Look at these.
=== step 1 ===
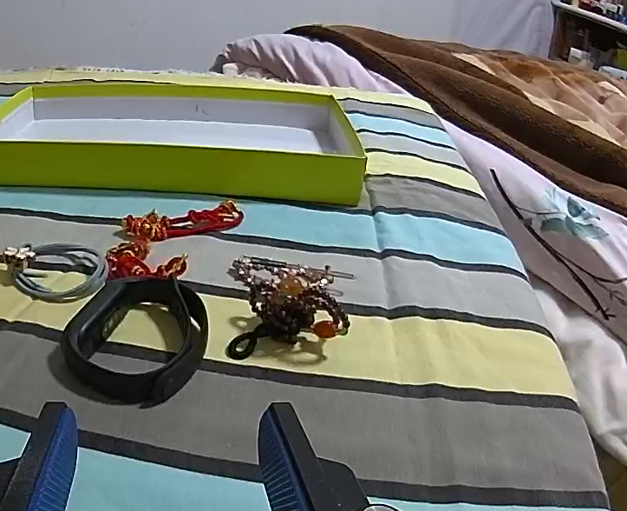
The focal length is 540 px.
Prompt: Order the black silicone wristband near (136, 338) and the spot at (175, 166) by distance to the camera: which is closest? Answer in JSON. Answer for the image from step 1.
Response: {"estimate": "black silicone wristband near (136, 338)"}

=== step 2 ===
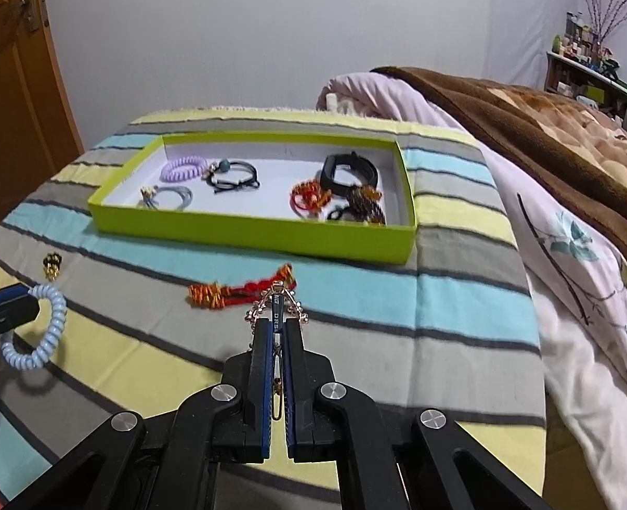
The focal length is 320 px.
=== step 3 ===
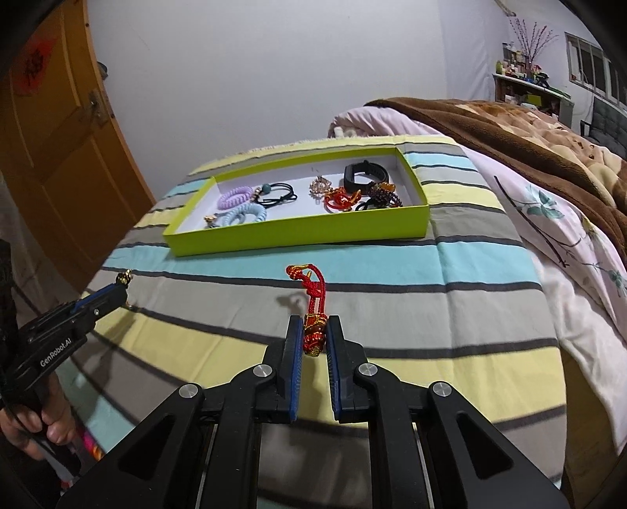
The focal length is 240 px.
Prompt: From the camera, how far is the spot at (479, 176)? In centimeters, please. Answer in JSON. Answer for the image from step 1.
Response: {"estimate_cm": 57.8}

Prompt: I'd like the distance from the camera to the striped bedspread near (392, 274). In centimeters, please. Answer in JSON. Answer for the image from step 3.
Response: {"estimate_cm": 18.2}

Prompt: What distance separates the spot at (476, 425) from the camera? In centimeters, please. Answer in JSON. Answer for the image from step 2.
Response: {"estimate_cm": 14.2}

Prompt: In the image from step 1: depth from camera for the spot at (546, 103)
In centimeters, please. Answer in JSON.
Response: {"estimate_cm": 83.5}

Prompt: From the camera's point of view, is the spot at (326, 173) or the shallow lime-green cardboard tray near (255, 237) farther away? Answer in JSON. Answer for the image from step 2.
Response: {"estimate": "spot at (326, 173)"}

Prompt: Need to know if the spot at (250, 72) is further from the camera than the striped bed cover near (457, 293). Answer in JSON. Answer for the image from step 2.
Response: {"estimate": true}

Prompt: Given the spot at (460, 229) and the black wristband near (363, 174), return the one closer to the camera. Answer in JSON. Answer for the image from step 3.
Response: {"estimate": "spot at (460, 229)"}

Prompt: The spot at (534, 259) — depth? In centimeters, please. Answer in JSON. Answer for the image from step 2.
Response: {"estimate_cm": 36.2}

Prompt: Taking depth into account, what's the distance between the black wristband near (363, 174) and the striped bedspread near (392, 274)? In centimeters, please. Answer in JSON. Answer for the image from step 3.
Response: {"estimate_cm": 17.6}

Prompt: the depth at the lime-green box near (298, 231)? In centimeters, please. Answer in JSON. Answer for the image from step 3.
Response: {"estimate_cm": 21.3}

